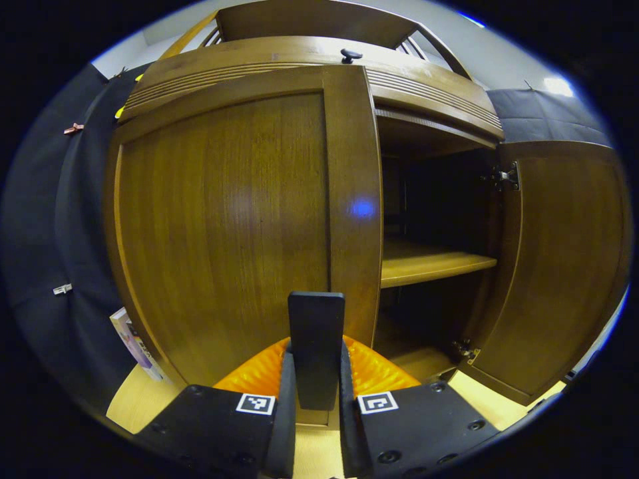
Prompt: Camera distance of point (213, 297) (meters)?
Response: 0.166 meters

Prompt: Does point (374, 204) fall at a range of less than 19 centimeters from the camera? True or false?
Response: true

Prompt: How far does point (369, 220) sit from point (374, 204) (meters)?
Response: 0.014 meters

